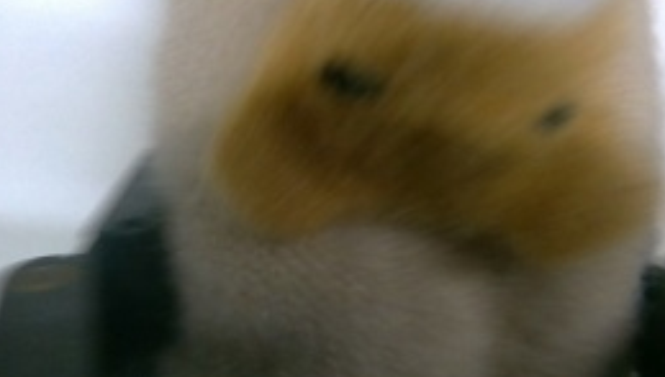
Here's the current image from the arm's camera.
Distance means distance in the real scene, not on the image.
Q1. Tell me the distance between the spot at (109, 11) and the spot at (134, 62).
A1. approx 1.2cm

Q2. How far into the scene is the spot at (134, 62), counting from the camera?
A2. 11.7cm, roughly.

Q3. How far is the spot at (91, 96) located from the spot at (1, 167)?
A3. Somewhere around 2.4cm.

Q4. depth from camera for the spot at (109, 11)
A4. Approximately 11.4cm.

